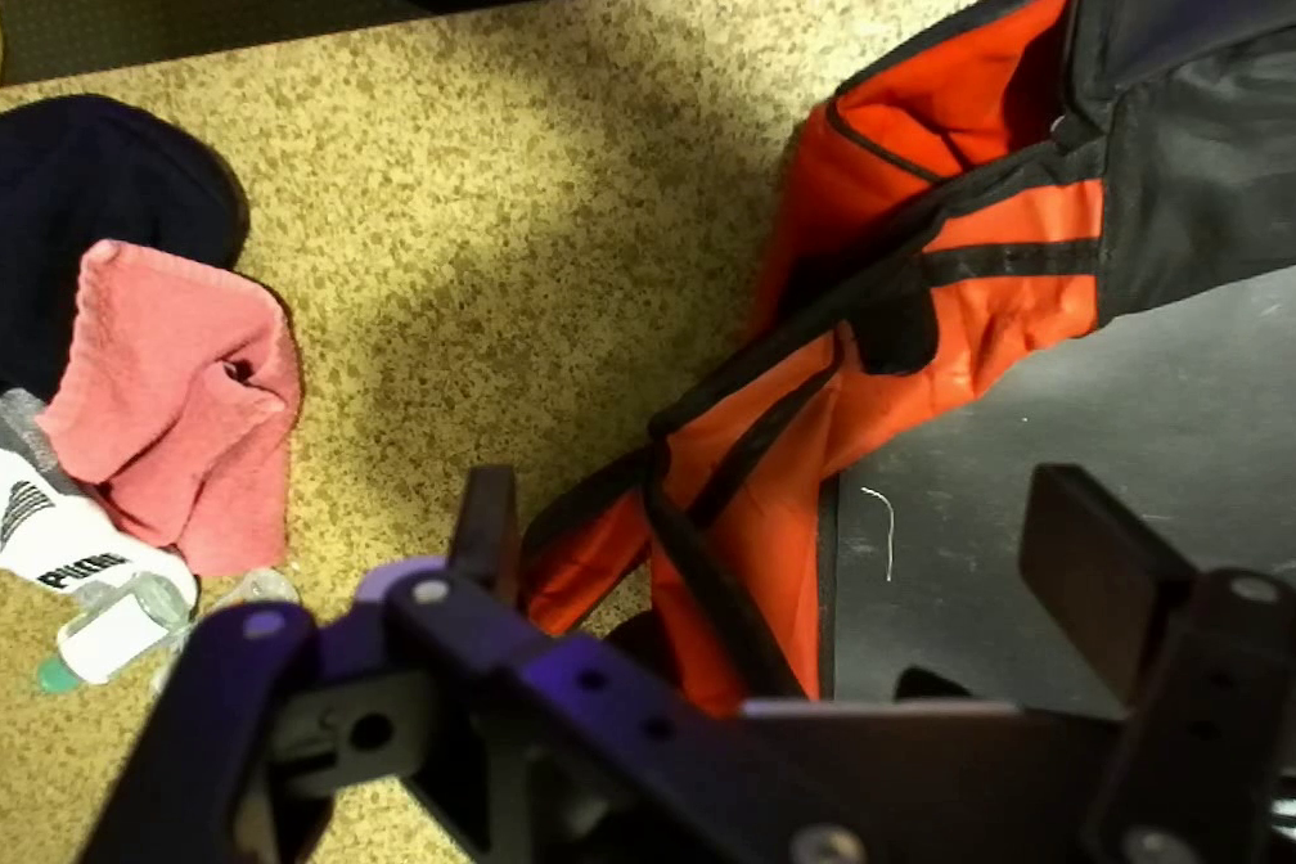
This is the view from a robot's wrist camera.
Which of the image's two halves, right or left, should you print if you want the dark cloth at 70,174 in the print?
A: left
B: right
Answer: A: left
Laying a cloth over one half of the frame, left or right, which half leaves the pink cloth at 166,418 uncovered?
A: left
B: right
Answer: B: right
